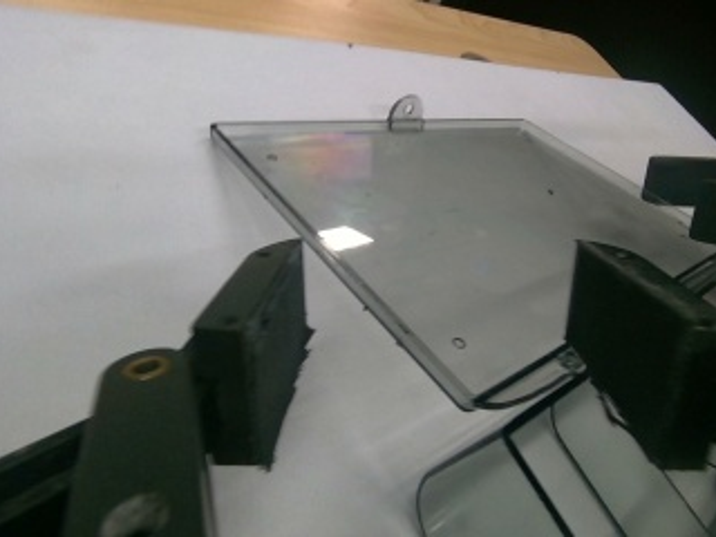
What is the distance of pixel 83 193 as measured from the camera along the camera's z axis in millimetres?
135

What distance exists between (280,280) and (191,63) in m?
0.138

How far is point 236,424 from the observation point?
7.1 cm

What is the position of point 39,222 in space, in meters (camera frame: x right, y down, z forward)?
(-0.079, -0.011, 0.125)

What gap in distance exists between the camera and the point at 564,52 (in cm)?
45.8

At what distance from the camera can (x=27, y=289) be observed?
0.115 meters

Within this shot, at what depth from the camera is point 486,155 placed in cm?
23.7

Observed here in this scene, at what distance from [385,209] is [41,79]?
0.116 metres

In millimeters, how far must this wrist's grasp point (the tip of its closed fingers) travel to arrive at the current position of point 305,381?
41

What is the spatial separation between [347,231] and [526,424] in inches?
3.37

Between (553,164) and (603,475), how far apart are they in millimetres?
166

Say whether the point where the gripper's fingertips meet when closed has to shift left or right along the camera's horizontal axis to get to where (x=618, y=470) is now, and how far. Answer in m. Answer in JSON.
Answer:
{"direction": "right", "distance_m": 0.070}

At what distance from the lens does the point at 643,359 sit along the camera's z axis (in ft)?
0.241

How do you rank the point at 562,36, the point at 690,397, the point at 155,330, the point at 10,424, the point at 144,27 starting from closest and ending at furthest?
the point at 690,397 → the point at 10,424 → the point at 155,330 → the point at 144,27 → the point at 562,36

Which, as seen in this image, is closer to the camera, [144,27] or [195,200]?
[195,200]

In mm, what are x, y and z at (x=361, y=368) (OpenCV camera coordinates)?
(1, 28, 139)

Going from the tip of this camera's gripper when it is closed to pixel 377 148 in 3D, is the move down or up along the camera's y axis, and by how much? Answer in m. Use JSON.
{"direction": "up", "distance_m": 0.058}

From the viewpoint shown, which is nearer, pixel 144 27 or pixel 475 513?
pixel 475 513

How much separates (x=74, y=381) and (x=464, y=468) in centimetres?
9.8

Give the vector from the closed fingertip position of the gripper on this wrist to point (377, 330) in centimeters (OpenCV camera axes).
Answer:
(-1.1, 1.1, 3.6)

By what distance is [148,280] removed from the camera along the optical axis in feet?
0.421

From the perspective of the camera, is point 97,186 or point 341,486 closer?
point 341,486

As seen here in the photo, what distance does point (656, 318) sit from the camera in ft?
0.233

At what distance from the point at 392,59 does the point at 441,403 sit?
0.189 metres

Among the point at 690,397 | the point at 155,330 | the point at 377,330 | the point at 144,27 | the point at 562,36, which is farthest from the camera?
the point at 562,36

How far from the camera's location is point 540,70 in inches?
13.52

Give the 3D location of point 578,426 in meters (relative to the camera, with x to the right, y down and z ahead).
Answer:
(0.075, 0.053, 0.159)
